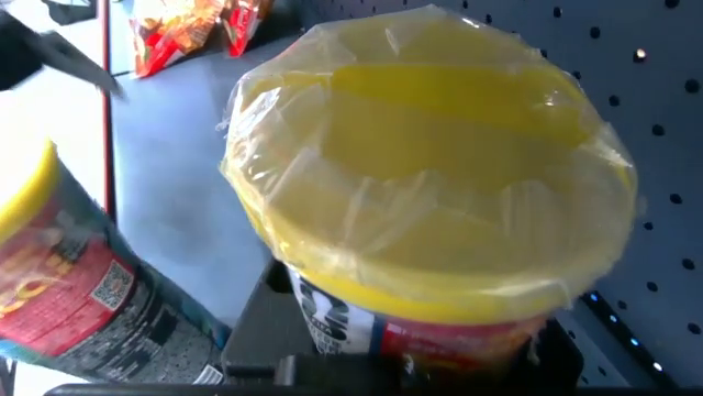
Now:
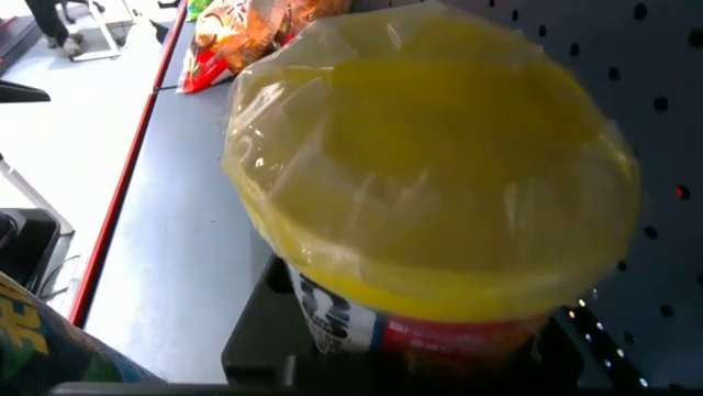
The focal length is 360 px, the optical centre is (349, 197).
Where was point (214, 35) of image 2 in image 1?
[160, 17]
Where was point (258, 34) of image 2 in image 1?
[205, 13]
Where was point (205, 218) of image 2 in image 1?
[200, 189]
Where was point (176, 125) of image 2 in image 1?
[142, 111]
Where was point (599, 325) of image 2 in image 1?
hidden
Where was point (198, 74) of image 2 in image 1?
[149, 58]
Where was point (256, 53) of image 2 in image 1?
[204, 31]
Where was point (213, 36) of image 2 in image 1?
[159, 19]
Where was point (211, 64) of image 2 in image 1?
[161, 46]
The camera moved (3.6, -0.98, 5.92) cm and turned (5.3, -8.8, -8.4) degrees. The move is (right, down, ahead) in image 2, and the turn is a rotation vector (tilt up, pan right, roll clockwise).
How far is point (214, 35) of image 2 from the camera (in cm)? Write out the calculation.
In image 1: (160, 17)
Lens distortion: small
With the camera's turn undone = (160, 17) rotated by (-5.3, 8.8, 8.4) degrees = (254, 47)
Parallax in x = 254 - 214 = 40 px
Pixels from centre = 254 - 349 = -95 px
Depth = (focal length · move right - pixels from centre · move ahead) / parallax = (360 · 3.6 - (-95) · 5.92) / 40 = (1296 - (-562.4)) / 40 = 1858.4 / 40 = 46.5 cm
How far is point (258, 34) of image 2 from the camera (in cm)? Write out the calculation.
In image 1: (205, 13)
Lens distortion: small
With the camera's turn undone = (205, 13) rotated by (-5.3, 8.8, 8.4) degrees = (294, 46)
Parallax in x = 294 - 258 = 36 px
Pixels from centre = 294 - 349 = -55 px
Depth = (focal length · move right - pixels from centre · move ahead) / parallax = (360 · 3.6 - (-55) · 5.92) / 36 = (1296 - (-325.6)) / 36 = 1621.6 / 36 = 45.0 cm
